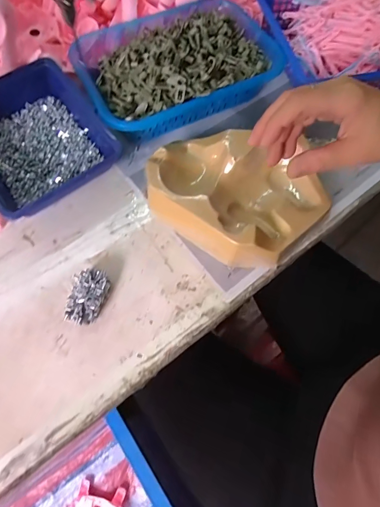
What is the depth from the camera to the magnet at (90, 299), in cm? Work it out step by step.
Edges: (97, 269), (78, 324)
Physical size across the line of sight ≈ 5.9 cm
Apparent size = sqrt((97 - 78)^2 + (324 - 269)^2) = 58 px
Focal length ≈ 340 px
Depth = focal length * physical size / apparent size = 340 * 5.9 / 58 = 34.6 cm
